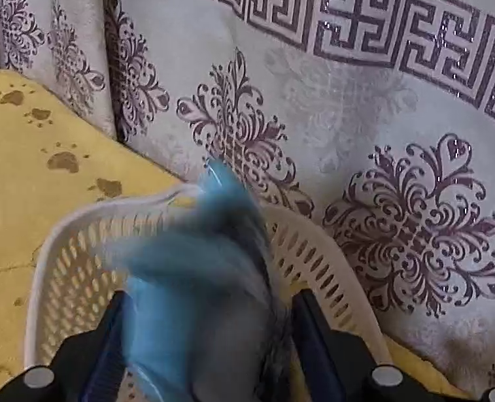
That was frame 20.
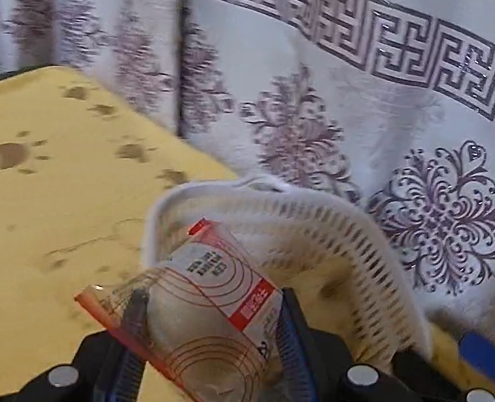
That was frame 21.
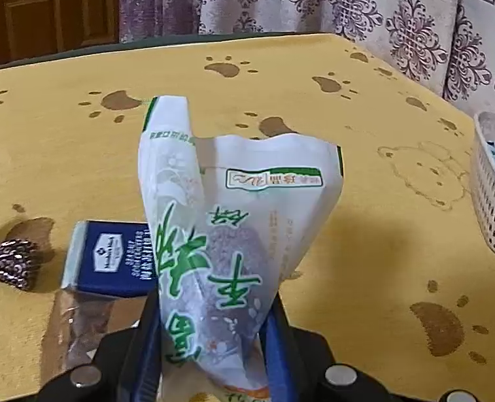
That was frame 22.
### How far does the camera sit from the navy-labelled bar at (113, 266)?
8.9 inches

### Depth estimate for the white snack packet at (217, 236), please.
4.3 inches

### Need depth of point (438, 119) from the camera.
18.5 inches

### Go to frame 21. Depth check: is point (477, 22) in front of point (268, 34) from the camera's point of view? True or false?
true

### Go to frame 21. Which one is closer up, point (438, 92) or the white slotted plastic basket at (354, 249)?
point (438, 92)

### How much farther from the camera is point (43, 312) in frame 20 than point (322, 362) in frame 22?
2.9 inches

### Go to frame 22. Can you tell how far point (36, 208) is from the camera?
10.5 inches

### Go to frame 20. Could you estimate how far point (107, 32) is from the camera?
12.7 inches

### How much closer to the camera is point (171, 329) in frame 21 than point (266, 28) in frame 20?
3.9 inches

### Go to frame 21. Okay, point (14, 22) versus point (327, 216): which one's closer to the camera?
point (327, 216)

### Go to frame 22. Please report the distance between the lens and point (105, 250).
9.1 inches

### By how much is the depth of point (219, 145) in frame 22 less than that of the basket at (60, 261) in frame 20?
2.1 inches

